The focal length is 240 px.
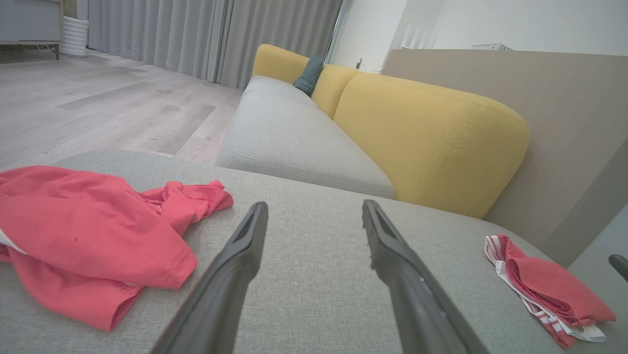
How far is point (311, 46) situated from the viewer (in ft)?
11.387

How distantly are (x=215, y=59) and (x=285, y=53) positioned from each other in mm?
1244

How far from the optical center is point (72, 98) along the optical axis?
4.699ft

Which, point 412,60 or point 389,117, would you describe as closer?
point 389,117

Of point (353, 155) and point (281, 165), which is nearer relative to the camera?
point (281, 165)

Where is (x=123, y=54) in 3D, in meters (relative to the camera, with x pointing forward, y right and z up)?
(3.035, -2.507, 1.757)

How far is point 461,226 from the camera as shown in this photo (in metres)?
0.544

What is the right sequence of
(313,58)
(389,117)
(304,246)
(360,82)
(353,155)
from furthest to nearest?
(313,58) → (360,82) → (389,117) → (353,155) → (304,246)

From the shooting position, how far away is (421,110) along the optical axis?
822 mm

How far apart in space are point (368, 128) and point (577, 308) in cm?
96.1

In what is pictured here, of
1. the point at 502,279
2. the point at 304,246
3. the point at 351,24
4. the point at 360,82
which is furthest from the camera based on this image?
the point at 351,24

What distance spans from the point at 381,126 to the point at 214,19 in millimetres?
3228

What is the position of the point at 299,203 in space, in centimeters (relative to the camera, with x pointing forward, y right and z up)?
(40.8, -2.5, -2.6)

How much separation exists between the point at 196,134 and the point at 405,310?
5.610 ft

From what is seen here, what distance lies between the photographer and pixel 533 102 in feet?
2.546

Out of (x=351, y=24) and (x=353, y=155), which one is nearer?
(x=353, y=155)

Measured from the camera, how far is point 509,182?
2.634ft

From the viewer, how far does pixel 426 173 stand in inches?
29.49

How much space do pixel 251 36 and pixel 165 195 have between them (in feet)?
12.179

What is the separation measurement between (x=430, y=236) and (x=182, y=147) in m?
1.331

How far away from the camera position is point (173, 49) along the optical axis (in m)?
3.139

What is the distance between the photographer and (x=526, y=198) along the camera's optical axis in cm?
74.7

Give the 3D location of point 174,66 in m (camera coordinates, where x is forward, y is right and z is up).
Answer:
(3.229, -1.913, 1.676)
